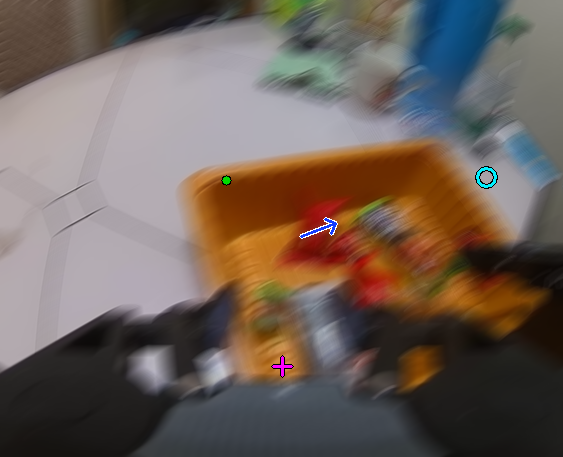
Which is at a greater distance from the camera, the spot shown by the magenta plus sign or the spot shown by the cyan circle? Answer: The spot shown by the cyan circle
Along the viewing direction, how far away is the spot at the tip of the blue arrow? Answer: Approximately 12.8 inches
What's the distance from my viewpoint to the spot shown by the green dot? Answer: Approximately 10.1 inches
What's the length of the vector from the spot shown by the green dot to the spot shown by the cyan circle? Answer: Approximately 15.8 inches
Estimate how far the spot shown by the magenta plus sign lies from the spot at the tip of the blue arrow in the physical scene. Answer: Approximately 6.0 inches
